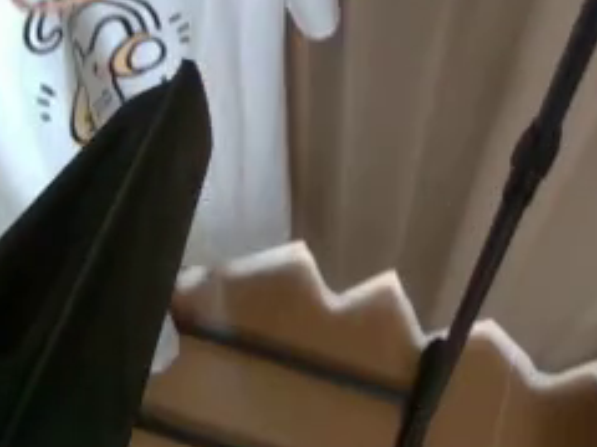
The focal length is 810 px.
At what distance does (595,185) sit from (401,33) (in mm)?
333

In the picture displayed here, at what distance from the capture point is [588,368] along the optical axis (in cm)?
136.9

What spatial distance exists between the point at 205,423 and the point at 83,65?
73.9 centimetres

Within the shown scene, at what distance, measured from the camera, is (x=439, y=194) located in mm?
1109

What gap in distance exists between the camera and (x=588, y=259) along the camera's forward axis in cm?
108.9

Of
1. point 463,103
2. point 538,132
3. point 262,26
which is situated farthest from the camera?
point 463,103

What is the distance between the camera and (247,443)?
131.9 cm

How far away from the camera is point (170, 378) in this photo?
136.7 centimetres

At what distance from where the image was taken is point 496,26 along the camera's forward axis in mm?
810

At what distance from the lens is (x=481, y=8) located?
0.81 m

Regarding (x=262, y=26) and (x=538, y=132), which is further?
(x=262, y=26)

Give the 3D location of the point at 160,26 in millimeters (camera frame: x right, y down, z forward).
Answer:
(-121, -181, 757)

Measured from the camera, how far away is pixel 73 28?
70.8 cm

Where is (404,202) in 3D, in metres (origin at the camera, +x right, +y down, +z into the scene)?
(0.160, -0.032, 1.204)

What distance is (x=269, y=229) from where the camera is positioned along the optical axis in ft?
3.69

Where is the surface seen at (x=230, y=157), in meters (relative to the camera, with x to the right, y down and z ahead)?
(-0.072, -0.077, 0.948)

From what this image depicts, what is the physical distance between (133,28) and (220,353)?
74.8 centimetres

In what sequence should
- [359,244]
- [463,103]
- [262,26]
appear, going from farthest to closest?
1. [359,244]
2. [463,103]
3. [262,26]

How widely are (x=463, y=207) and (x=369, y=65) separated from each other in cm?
27.7

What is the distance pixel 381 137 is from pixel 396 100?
6.9cm

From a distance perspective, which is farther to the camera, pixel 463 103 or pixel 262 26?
pixel 463 103

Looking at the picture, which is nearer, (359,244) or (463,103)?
(463,103)

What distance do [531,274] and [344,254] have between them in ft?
0.96
